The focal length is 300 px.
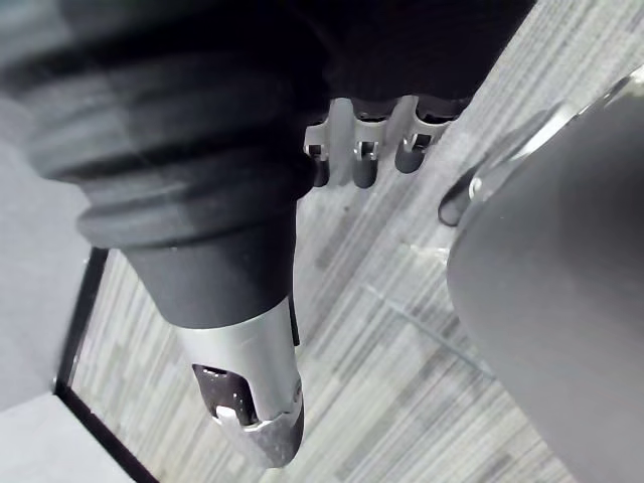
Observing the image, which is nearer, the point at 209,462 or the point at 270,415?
the point at 270,415

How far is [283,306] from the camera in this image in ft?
0.227

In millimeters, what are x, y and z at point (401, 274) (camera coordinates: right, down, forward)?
(178, 39, 617)

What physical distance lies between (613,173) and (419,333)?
1.828ft

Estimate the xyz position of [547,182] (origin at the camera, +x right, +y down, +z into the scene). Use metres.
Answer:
(0.100, -0.031, 0.130)

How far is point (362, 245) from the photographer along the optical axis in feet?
2.095

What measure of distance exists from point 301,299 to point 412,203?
323 mm

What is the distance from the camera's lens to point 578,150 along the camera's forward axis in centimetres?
12.3

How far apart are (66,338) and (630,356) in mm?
1288

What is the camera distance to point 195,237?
5.3 cm

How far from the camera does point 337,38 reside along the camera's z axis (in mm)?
61

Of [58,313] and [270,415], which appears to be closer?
[270,415]

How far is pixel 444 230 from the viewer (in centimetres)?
57.7

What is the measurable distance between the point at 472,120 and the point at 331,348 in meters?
0.539

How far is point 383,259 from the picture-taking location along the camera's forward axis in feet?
2.055

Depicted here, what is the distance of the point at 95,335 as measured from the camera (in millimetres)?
1025

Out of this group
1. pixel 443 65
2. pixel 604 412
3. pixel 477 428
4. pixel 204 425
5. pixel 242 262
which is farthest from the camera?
pixel 204 425

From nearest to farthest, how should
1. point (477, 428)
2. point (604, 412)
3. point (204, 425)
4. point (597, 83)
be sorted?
point (604, 412) < point (597, 83) < point (477, 428) < point (204, 425)

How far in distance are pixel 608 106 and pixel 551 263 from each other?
80 millimetres

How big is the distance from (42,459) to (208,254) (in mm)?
1298

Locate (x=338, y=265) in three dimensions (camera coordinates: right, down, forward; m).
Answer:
(0.053, 0.023, 0.664)

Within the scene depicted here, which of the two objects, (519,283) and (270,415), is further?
(519,283)

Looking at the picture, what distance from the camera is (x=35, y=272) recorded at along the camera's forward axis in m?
0.775
